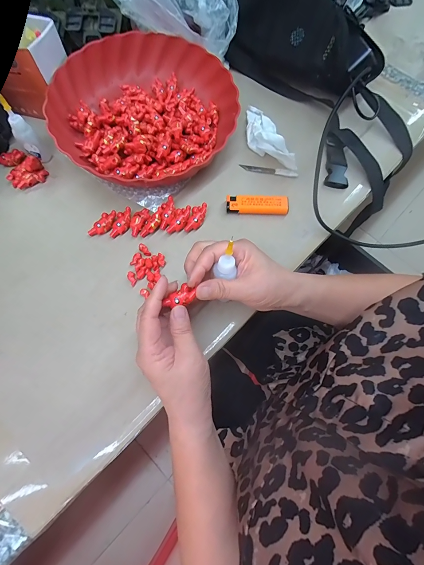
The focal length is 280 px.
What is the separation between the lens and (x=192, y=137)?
388 mm

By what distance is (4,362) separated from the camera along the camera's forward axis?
305 mm

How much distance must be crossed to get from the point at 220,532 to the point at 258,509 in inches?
2.66

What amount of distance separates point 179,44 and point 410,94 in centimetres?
38.7

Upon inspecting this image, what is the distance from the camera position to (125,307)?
33.2 cm

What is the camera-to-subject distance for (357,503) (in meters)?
0.153

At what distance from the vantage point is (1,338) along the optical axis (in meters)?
0.314

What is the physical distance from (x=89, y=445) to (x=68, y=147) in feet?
1.177

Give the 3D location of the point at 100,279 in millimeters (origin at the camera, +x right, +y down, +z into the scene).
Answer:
(-136, -4, 344)

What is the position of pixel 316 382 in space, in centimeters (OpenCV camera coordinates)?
(9.0, 8.6, 24.2)

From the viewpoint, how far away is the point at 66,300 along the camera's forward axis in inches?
13.05

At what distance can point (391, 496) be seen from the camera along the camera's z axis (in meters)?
0.152

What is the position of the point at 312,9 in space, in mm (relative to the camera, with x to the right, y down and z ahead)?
(138, -375, 385)

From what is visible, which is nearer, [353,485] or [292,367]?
[353,485]

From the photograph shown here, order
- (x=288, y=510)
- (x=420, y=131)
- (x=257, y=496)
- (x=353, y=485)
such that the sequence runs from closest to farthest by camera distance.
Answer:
(x=353, y=485) → (x=288, y=510) → (x=257, y=496) → (x=420, y=131)

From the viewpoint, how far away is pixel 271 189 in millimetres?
394

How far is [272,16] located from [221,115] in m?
0.156

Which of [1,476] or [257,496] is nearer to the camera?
[257,496]

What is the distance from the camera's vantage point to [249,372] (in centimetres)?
50.2

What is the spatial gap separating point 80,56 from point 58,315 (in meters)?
0.361

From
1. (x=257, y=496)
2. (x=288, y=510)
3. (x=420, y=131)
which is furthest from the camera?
(x=420, y=131)

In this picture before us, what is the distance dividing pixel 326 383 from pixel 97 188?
0.360 metres

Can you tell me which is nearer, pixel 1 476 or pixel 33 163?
pixel 1 476
